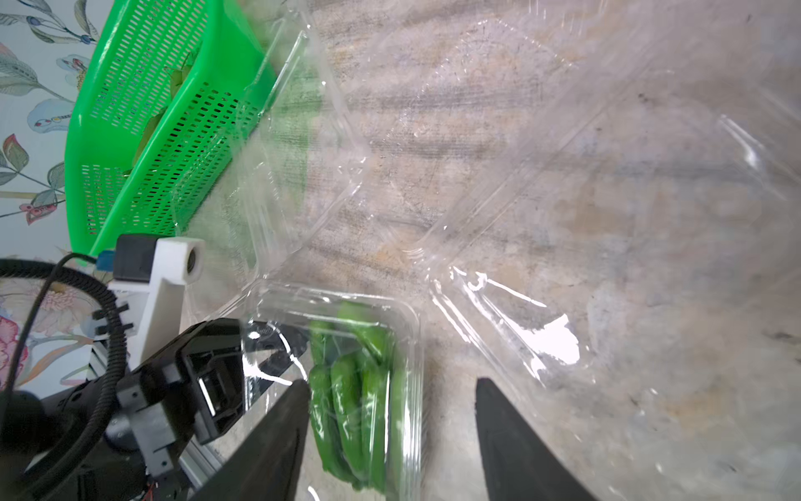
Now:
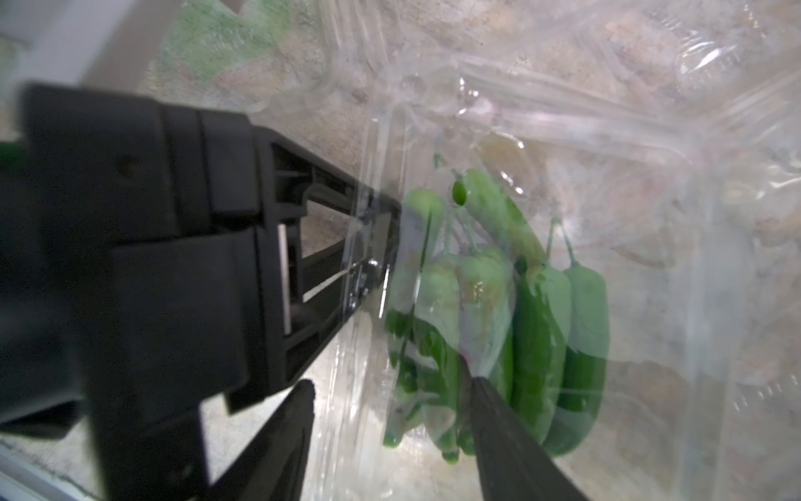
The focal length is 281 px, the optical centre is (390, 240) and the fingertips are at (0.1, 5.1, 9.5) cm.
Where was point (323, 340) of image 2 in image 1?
[239, 414]
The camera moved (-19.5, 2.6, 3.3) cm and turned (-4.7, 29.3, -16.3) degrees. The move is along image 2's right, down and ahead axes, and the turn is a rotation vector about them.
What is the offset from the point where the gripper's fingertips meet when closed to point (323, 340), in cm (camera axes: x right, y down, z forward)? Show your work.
Match in image 1: (239, 414)
Lens distortion: small
Without the rotation = (239, 414) rotated by (4.7, -29.3, 16.3) degrees = (-117, 384)
Disparity in x = -117 − 323 = -440 px
Pixels from centre = -117 − 390 = -507 px
Depth = (focal length × move right − pixels from centre × move ahead) ÷ disparity = (281 × (-19.5) − (-507) × 3.3) ÷ (-440) = (-5479.5 − (-1673.1)) ÷ (-440) = -3806.4 ÷ (-440) = 8.7 cm
Right of the camera ≈ -2.1 cm
Down from the camera ≈ 2.9 cm
Offset = (right, down, depth) − fingertips = (-2.1, 2.9, 8.7) − (0.1, 5.1, 9.5) = (-2.2, -2.2, -0.8) cm
Between the fingers? no
